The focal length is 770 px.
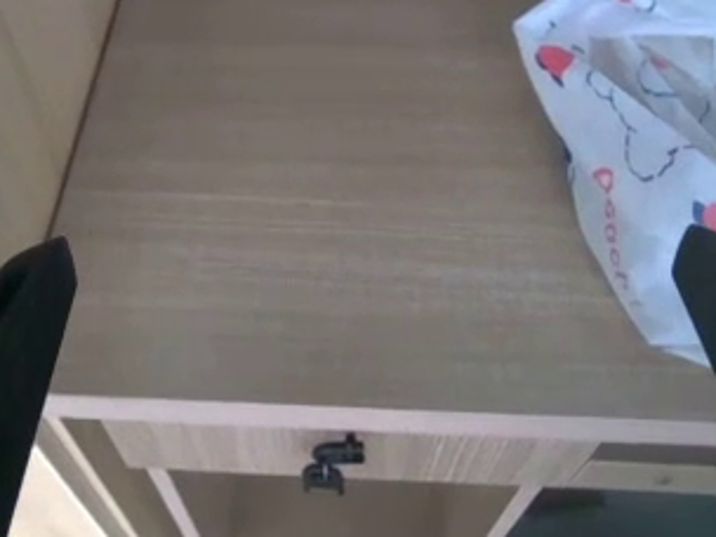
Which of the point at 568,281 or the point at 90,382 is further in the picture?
the point at 568,281

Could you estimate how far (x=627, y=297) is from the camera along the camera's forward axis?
0.41 m

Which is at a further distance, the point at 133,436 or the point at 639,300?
the point at 133,436

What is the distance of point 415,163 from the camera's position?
0.48 meters

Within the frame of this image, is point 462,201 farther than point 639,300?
Yes

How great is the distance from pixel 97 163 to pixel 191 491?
33.1 cm

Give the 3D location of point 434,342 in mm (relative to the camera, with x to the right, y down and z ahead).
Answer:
(39, 39, 407)

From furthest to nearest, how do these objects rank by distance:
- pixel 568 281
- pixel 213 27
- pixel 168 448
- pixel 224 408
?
pixel 213 27
pixel 168 448
pixel 568 281
pixel 224 408

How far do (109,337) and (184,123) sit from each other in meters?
0.16

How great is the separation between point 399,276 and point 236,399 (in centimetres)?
11.2

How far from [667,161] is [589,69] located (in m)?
0.07

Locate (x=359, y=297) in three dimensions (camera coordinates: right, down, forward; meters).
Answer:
(0.000, 0.016, 0.421)

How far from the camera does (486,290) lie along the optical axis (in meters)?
0.43

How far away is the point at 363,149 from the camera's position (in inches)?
19.02

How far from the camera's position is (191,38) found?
1.751 feet

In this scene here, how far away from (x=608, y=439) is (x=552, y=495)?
0.75 m

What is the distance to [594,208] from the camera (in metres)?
0.42

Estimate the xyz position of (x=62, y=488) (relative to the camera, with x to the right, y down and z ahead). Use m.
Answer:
(-0.198, 0.148, 0.509)

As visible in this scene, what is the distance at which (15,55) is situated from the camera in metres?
0.38

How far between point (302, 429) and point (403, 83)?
0.776 feet

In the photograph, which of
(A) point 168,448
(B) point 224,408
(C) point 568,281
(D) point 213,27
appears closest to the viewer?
(B) point 224,408

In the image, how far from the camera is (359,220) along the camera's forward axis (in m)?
0.45

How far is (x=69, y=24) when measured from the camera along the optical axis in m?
0.46
